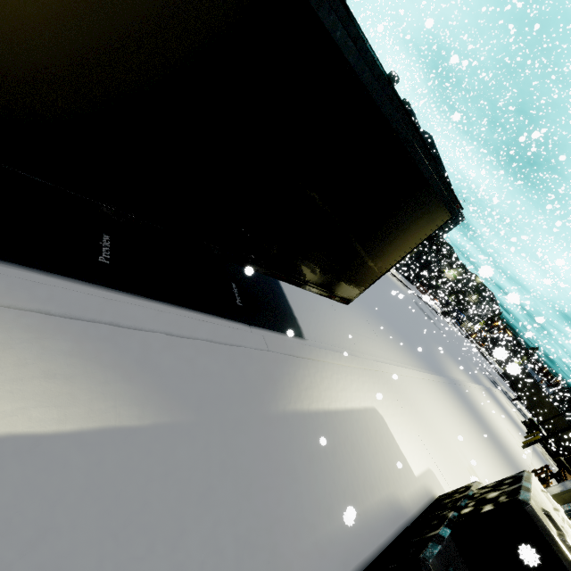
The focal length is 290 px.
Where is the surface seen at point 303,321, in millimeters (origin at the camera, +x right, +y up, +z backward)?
(489, -967, -7637)

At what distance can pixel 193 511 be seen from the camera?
255 cm

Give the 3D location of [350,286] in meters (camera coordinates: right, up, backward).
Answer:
(1.32, -0.03, -5.83)

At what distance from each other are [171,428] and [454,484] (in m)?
7.66

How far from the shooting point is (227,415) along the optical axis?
351 centimetres

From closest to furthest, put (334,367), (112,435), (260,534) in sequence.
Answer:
1. (112,435)
2. (260,534)
3. (334,367)

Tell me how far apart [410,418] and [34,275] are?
342 inches

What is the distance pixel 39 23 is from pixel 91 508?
3403 millimetres

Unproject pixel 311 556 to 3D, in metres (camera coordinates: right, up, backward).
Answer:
(0.28, -2.92, -3.08)

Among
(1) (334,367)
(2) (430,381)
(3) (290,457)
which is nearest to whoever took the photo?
(3) (290,457)

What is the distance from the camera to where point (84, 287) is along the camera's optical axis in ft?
11.3

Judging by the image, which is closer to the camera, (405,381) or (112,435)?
(112,435)

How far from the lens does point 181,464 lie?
2736 millimetres

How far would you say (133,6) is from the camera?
2.00 m

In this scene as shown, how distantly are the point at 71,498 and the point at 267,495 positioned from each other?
1.92m

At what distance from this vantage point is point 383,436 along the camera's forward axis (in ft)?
19.9

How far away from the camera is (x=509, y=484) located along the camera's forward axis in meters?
4.14

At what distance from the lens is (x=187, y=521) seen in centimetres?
247

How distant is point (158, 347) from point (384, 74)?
12.9ft

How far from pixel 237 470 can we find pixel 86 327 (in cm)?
221

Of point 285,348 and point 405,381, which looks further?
point 405,381

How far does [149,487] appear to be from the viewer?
2.43m

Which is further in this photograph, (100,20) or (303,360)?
(303,360)
